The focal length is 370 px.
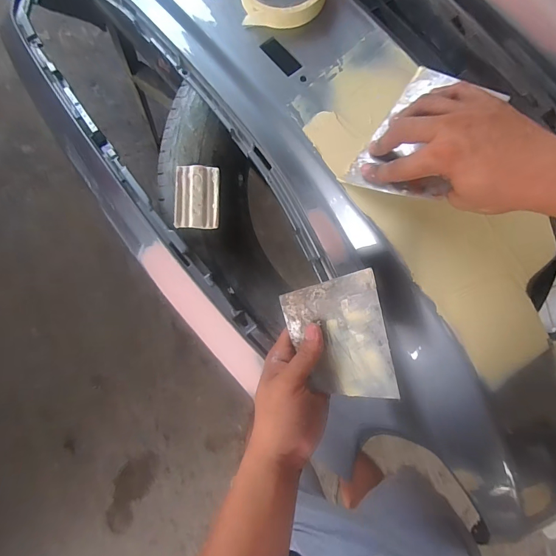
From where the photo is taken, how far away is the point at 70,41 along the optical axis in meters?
1.246

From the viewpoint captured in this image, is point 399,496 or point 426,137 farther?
point 399,496

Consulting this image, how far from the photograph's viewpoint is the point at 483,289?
1.179ft

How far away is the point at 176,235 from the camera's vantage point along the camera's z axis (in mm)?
420

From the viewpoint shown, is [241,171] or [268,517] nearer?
[268,517]

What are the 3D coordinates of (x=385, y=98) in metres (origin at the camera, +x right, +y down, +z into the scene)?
(0.112, -0.187, 0.369)

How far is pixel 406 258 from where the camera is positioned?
1.165ft

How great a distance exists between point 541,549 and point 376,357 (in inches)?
68.59

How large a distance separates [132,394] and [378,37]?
4.135 feet

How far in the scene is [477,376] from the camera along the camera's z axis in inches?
14.36

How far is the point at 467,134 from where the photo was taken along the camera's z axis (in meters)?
0.267

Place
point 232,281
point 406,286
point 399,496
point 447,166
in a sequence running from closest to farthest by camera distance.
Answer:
point 447,166 → point 406,286 → point 232,281 → point 399,496

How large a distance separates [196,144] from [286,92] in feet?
0.396

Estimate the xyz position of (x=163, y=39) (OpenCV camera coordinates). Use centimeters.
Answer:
(-13.7, -28.5, 43.0)

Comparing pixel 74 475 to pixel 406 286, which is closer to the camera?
pixel 406 286

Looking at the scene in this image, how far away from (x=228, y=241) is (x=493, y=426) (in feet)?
1.158

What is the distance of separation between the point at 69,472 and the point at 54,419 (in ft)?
0.618

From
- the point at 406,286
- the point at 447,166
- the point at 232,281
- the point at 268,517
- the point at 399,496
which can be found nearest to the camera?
the point at 447,166

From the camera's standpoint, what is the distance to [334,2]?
0.400m

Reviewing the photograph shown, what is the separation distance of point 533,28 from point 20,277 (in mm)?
1451

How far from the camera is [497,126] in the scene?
0.871ft

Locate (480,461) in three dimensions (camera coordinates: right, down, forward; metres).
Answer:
(0.232, 0.209, 0.420)

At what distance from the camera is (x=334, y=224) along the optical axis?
0.374 metres
